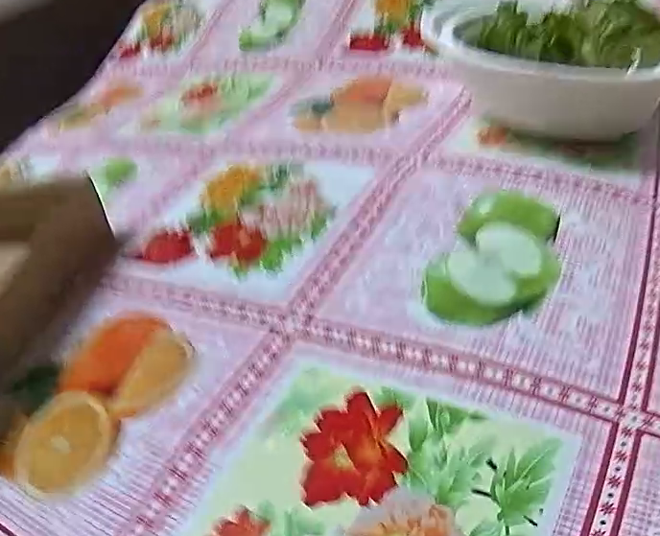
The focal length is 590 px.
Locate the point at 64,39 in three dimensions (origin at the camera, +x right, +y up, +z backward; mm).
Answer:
(-653, 637, -1354)

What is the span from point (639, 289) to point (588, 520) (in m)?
0.101

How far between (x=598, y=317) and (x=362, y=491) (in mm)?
105

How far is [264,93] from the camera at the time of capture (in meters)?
0.414

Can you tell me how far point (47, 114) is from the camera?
1363 mm

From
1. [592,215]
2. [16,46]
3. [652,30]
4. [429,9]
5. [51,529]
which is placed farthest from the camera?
[16,46]

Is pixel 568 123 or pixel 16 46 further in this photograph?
pixel 16 46

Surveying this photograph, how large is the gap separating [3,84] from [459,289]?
1384 millimetres

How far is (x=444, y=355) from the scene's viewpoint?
0.632 ft

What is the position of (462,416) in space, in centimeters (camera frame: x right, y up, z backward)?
(4.0, -4.4, -17.2)

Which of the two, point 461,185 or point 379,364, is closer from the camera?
point 379,364

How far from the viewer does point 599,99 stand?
0.842ft

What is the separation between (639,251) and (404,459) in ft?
0.443

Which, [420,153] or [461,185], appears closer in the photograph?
[461,185]

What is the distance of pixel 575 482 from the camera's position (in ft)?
0.481

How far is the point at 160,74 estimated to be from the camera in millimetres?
492

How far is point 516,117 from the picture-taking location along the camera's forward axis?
0.293 m

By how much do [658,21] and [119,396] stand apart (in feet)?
1.044

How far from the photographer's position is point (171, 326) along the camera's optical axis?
0.231 metres

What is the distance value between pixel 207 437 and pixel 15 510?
0.074 meters

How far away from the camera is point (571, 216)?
0.795ft

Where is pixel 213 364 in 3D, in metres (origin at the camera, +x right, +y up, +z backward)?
(-0.042, -0.034, -0.209)

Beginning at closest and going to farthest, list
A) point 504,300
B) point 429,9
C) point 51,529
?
point 51,529
point 504,300
point 429,9
